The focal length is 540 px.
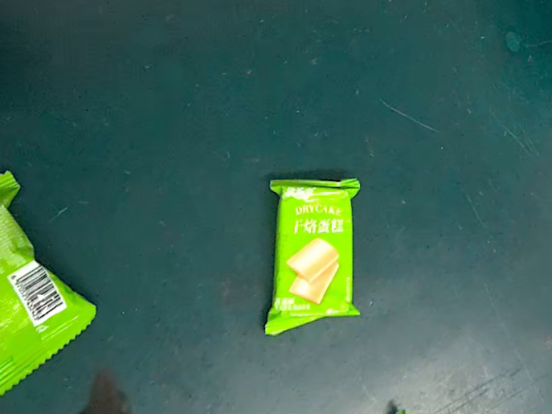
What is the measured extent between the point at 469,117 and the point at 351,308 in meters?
0.143

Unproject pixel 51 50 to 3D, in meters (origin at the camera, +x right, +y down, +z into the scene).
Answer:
(-0.115, -0.081, 0.317)

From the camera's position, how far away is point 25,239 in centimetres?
29.2

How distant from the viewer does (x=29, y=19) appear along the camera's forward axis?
316mm

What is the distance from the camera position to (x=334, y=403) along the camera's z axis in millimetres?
324

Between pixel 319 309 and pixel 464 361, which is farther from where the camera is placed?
pixel 464 361

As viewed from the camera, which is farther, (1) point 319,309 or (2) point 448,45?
(2) point 448,45

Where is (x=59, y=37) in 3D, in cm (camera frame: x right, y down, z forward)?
(-11.2, -8.8, 31.8)

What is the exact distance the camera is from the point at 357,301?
1.082 feet

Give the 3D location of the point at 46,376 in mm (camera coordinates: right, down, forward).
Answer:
(-103, 72, 307)

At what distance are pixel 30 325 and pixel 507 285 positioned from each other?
26.4 cm

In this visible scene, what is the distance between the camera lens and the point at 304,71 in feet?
1.100

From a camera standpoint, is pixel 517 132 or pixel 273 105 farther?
pixel 517 132

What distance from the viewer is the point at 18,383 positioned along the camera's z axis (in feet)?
1.001

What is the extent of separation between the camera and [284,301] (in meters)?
0.312

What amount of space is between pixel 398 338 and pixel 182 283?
0.128 m

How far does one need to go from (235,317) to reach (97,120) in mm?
124

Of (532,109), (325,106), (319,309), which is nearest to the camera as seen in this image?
(319,309)

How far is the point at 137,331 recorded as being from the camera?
31.4 centimetres

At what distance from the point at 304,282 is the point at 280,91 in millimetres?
107

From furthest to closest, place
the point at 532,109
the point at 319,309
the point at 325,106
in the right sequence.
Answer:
the point at 532,109 > the point at 325,106 > the point at 319,309

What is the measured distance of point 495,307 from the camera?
13.45 inches

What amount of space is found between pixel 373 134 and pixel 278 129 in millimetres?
60
